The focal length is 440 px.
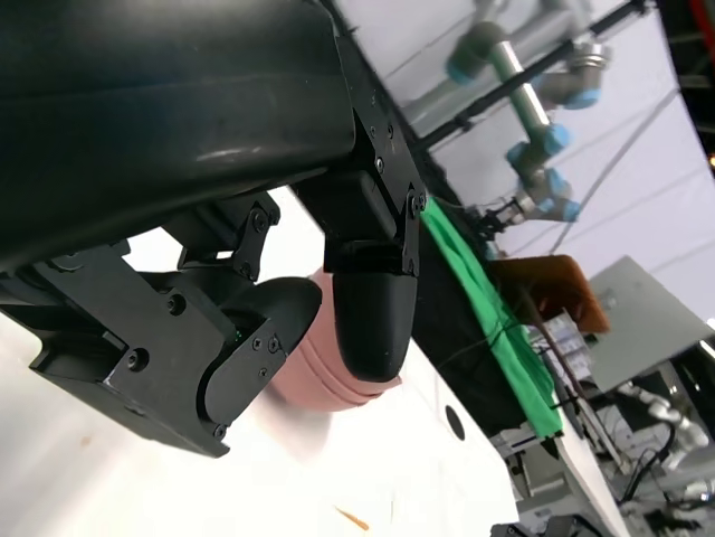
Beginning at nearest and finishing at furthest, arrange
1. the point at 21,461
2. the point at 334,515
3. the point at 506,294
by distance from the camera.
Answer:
the point at 21,461 → the point at 334,515 → the point at 506,294

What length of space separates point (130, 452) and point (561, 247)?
2.151m

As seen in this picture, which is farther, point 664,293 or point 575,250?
point 575,250

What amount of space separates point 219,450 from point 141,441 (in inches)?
6.17

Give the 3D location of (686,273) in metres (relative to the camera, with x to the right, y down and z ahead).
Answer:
(1.525, 0.023, 2.071)

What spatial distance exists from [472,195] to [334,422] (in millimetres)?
1782

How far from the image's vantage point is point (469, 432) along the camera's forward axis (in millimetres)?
737

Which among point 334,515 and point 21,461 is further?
point 334,515

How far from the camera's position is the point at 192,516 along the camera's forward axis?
0.798 feet

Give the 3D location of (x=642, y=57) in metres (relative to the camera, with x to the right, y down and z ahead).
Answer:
(1.143, -0.864, 1.794)

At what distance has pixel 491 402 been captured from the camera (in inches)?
42.78

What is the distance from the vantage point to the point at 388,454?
0.465 metres

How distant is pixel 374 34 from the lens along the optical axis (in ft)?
6.067

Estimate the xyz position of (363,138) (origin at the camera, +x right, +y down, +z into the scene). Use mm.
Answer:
(0, -35, 118)

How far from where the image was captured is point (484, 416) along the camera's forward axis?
1104 millimetres

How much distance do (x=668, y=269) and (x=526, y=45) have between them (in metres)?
1.239

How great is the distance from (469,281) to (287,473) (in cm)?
74.4

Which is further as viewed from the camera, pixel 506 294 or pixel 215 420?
pixel 506 294

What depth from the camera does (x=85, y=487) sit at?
0.206 m

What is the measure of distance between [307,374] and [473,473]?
0.442 m

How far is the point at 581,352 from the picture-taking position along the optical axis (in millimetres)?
1074

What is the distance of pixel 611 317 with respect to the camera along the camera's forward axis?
149.2cm

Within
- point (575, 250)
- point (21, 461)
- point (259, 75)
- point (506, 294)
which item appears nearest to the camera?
point (259, 75)
